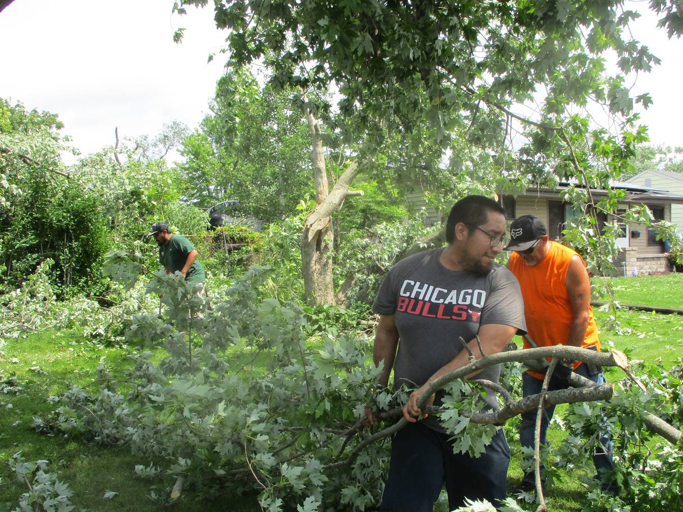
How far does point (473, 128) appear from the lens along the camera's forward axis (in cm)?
522

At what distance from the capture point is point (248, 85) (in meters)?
6.68

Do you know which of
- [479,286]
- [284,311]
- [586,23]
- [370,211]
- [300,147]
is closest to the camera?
[479,286]

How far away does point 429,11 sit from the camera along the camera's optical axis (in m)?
4.64

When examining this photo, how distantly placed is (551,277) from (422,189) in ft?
10.1

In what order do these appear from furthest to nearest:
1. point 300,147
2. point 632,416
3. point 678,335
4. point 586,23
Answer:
1. point 300,147
2. point 678,335
3. point 586,23
4. point 632,416

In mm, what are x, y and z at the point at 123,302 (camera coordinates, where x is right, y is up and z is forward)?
(-3782, -818, 9879)

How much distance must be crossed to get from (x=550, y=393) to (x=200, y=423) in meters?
1.86

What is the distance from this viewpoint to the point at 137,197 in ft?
46.4

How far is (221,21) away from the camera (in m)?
5.41

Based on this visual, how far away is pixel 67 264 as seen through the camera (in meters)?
13.0

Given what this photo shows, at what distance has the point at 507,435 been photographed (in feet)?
16.2

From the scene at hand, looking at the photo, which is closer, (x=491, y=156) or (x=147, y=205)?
(x=491, y=156)

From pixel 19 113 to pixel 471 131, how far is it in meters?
36.9

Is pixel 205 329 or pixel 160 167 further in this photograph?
pixel 160 167

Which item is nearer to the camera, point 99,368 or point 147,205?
point 99,368

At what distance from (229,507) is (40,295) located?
323 inches

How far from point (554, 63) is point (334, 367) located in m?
2.67

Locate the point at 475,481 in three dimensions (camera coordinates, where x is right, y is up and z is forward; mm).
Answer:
(660, -1114, 2758)

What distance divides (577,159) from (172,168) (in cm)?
3976

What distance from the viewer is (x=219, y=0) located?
5.48 m

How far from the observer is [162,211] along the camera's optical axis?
1567cm

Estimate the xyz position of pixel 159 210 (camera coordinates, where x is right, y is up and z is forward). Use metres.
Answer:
(-4.81, 1.19, 15.10)
